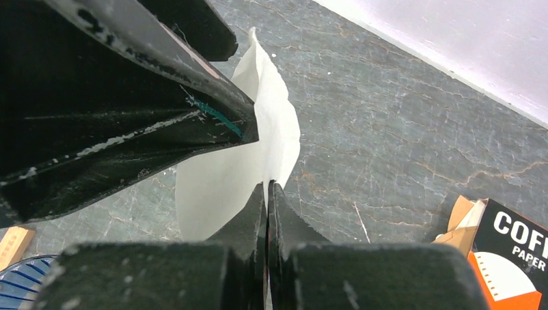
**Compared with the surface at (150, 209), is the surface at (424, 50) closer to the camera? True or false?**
false

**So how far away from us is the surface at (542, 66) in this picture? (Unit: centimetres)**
43.8cm

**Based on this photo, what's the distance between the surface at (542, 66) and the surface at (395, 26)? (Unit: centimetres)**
22.4cm

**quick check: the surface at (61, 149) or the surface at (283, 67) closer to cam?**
the surface at (61, 149)

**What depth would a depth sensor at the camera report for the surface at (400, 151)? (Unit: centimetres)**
44.9cm

